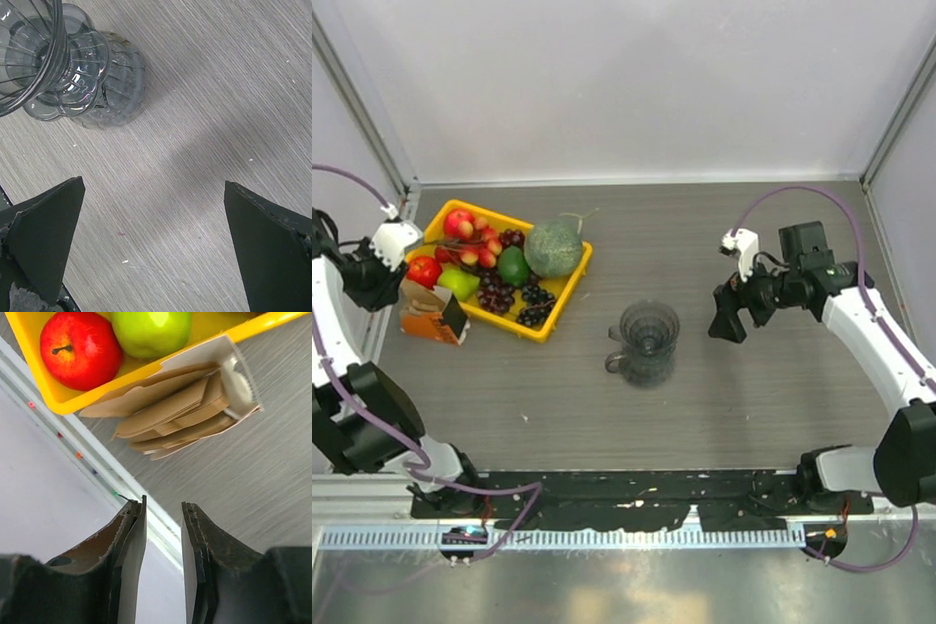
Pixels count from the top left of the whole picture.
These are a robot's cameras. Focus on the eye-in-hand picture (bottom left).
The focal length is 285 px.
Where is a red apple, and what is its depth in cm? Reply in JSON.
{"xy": [80, 347], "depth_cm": 25.5}
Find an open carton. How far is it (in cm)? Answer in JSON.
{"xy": [237, 378], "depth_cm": 19.5}
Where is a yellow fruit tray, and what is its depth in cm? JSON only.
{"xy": [285, 313], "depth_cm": 21.8}
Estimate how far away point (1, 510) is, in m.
0.284
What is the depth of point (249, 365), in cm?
29.2
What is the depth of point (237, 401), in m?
0.202
